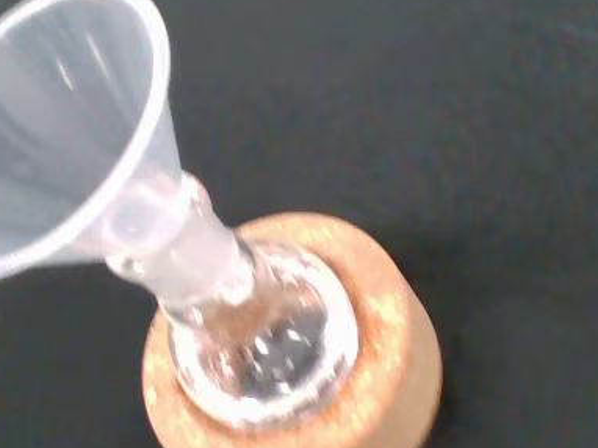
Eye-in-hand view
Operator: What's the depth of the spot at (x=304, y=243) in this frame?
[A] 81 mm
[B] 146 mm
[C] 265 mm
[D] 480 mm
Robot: C
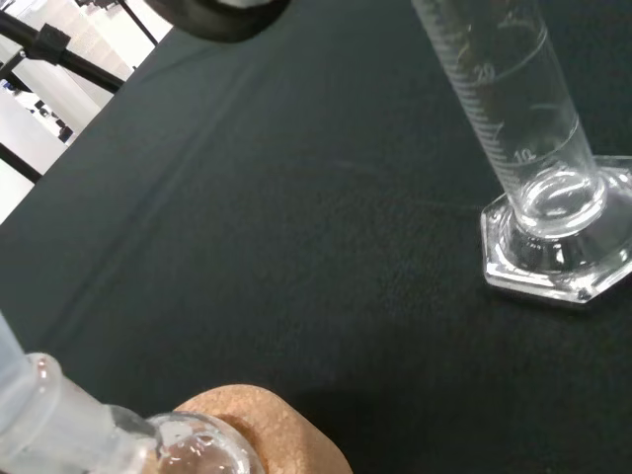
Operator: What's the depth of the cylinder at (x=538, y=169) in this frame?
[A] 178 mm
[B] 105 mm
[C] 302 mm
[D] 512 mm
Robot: A
